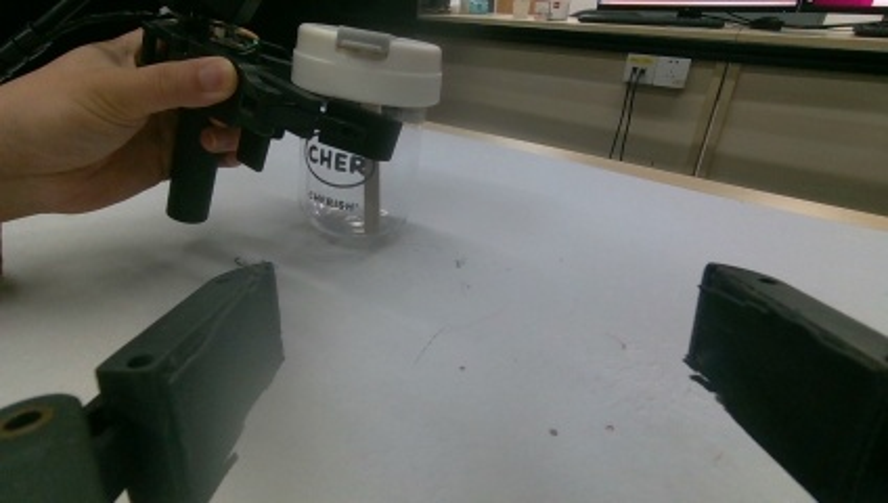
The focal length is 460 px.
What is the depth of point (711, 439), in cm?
16.9
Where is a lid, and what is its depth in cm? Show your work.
Location: (357, 66)
Edge pixels: (362, 102), (373, 32)
Size in pixels = √((373 − 362)² + (102 − 32)²) = 71 px
Physical size ≈ 3.4 cm
Distance from the camera = focal length × physical size ÷ size in pixels = 460 × 3.4 ÷ 71 = 22.0 cm
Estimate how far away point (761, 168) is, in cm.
128.5
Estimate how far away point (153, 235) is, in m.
0.30
